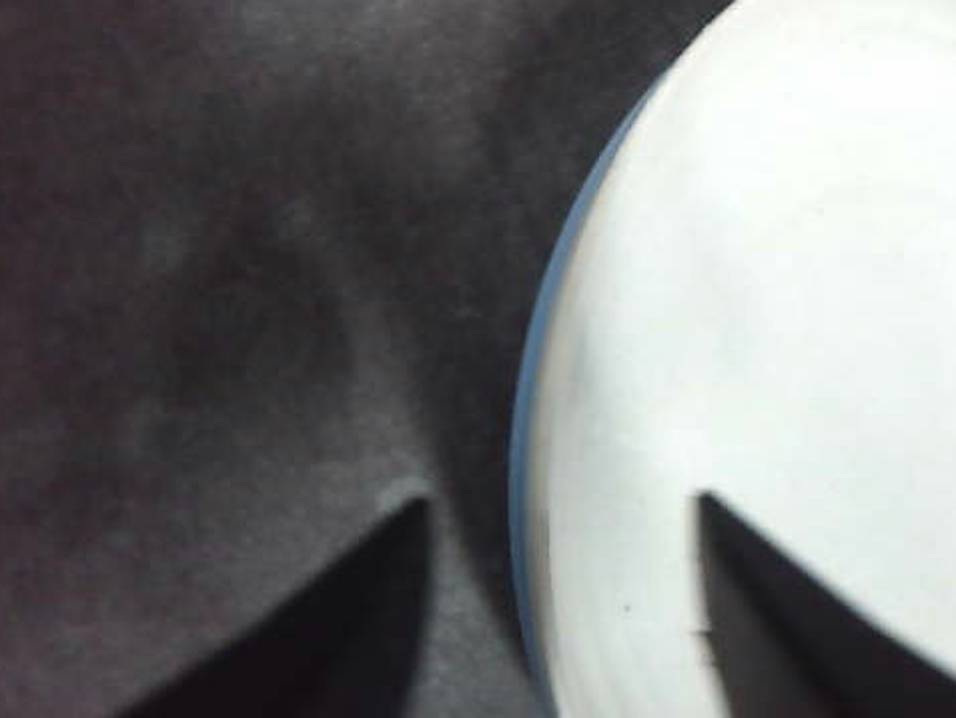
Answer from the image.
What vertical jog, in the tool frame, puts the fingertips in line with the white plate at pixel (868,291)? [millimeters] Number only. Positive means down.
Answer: -4
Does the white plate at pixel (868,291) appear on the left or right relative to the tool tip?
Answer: right
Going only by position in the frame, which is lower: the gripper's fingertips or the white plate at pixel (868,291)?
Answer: the gripper's fingertips
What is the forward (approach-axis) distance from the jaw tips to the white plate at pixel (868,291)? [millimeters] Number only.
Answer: 80
